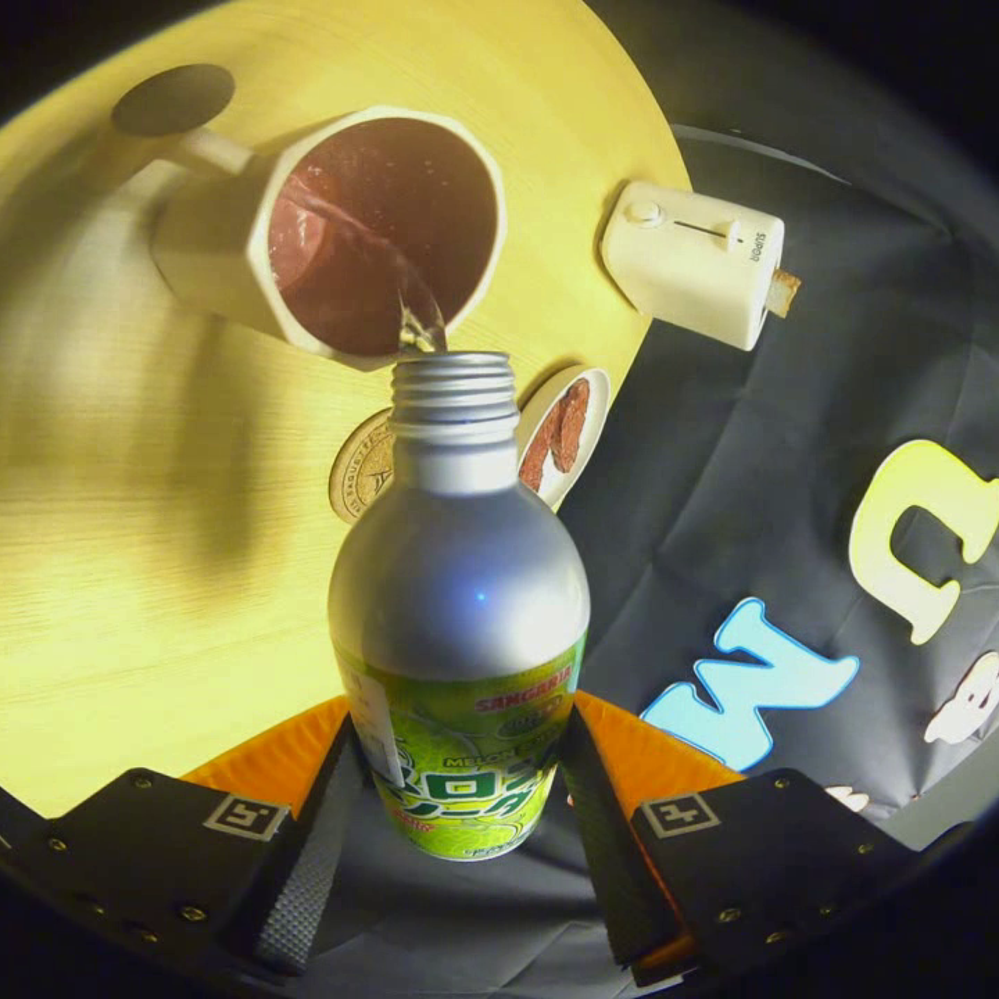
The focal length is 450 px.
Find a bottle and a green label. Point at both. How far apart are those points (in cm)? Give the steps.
Bottle: at (461, 580), depth: about 8.3 cm
Green label: at (455, 737), depth: about 9.2 cm
Difference across the image: about 4.4 cm
Depth difference = 9.2 - 8.3 = 0.9 cm
Distance = sqrt(difference across the image^2 + depth difference^2) = sqrt(4.4^2 + 0.9^2) = 4.5 cm
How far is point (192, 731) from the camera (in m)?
0.256
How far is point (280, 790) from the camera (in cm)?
8.1
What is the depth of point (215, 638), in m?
0.244
